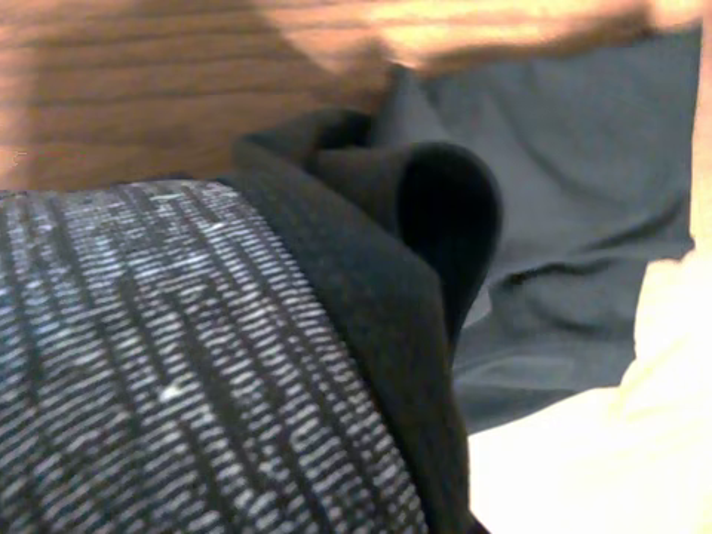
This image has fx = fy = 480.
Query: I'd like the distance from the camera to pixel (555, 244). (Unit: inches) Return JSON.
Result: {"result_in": 11}
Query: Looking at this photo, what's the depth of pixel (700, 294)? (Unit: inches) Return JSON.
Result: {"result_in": 12}
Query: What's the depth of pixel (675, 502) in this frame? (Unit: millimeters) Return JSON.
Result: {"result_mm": 337}
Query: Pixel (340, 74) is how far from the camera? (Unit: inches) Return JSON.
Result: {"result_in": 9}
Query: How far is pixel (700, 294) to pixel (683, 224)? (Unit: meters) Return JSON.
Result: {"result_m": 0.05}
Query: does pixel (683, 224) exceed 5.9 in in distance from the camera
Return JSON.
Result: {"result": true}
